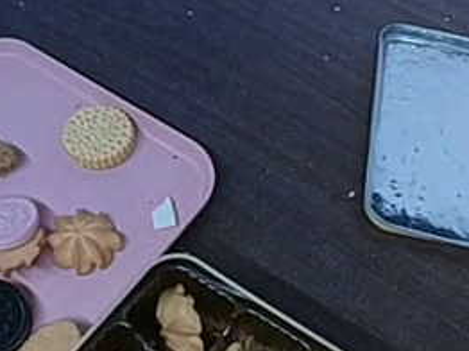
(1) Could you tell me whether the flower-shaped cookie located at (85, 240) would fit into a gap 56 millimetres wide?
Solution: yes
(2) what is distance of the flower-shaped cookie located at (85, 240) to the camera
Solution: 345 millimetres
